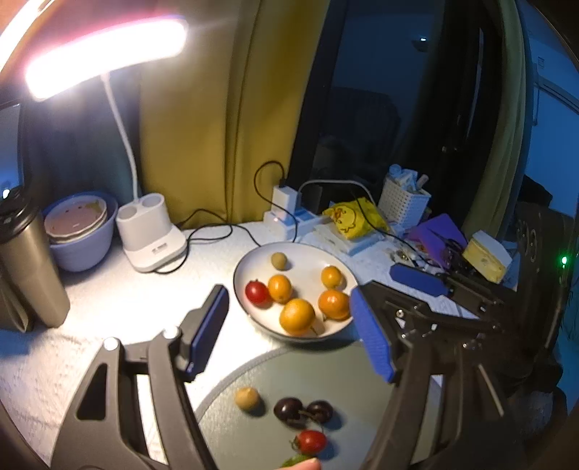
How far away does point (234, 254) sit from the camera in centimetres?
36.4

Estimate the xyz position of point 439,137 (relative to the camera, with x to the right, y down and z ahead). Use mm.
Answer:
(722, -460, 808)

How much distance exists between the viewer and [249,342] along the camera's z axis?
237mm

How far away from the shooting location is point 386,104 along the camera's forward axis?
0.544m

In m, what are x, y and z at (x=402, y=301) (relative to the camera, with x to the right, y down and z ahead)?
(0.076, 0.045, 0.129)

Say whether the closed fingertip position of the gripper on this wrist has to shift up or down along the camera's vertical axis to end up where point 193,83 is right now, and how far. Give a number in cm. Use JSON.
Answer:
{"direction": "up", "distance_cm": 23.8}

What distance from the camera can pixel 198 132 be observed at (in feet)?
0.939

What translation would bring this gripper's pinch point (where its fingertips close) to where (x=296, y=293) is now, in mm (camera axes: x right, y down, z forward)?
(13, 50, 180)

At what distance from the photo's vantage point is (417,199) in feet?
1.520

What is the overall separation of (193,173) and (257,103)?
0.155 m

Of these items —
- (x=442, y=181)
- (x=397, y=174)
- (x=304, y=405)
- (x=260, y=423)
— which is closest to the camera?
(x=260, y=423)

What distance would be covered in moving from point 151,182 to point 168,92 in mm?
154

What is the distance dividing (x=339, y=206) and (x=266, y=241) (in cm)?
15.9

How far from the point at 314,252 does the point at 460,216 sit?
0.901 m

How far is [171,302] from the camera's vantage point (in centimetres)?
25.5

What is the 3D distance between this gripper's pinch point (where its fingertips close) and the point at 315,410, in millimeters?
136

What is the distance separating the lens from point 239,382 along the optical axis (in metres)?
0.191

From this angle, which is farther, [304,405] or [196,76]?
[196,76]

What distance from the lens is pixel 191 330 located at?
0.246ft

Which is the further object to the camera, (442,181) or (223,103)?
(442,181)

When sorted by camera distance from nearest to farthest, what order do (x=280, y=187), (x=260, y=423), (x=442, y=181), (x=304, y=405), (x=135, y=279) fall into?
(x=260, y=423)
(x=304, y=405)
(x=135, y=279)
(x=280, y=187)
(x=442, y=181)

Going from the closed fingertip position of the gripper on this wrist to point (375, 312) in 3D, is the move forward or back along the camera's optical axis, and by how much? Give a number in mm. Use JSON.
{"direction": "back", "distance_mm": 43}

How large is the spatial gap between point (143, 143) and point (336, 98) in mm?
422

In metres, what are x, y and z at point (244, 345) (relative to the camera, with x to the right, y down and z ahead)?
(-0.051, 0.130, 0.232)

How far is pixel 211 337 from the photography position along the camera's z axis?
0.084m

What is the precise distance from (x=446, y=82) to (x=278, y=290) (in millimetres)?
1126
